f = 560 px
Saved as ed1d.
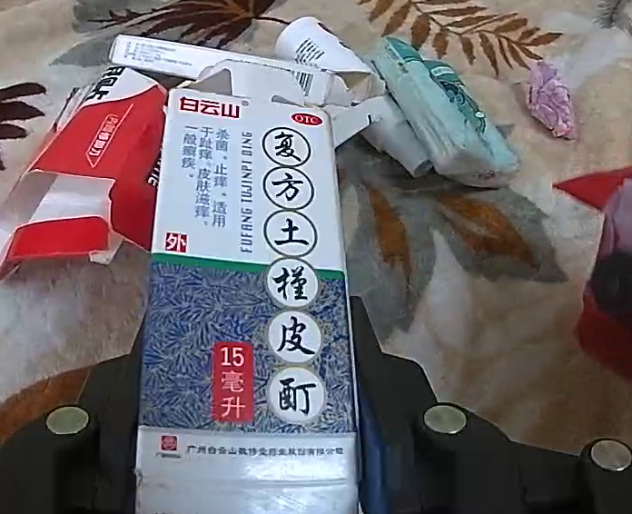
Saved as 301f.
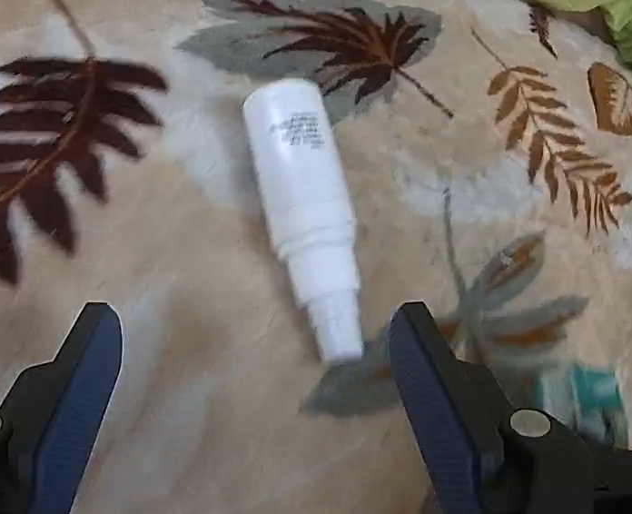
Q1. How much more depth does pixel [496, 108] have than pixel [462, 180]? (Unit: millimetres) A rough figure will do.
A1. 57

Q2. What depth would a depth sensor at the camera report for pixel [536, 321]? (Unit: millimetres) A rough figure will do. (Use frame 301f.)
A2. 255

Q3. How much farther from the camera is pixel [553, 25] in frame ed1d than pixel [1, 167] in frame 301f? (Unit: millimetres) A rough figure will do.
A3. 225

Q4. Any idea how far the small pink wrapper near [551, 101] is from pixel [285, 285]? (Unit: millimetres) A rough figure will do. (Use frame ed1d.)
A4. 250

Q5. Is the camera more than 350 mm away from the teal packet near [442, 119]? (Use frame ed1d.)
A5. No.

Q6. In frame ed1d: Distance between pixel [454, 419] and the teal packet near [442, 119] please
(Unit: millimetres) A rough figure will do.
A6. 165

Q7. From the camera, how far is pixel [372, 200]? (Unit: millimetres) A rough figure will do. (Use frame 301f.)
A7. 233

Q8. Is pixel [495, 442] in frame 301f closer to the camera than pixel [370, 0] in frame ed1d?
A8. Yes.

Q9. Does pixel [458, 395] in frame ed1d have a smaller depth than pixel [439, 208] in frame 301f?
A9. Yes.

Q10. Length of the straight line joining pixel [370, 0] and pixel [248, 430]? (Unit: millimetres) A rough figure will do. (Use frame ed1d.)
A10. 345

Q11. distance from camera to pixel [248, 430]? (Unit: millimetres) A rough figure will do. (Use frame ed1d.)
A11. 82

